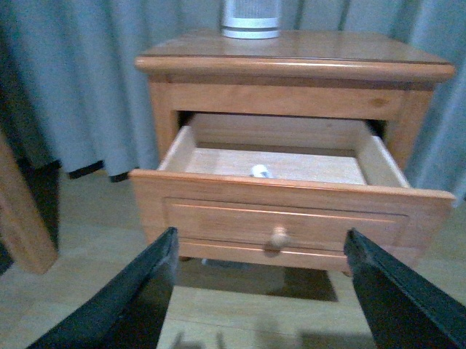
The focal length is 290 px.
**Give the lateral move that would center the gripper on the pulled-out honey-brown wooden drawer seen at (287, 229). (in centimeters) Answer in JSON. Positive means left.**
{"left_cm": -6.2}

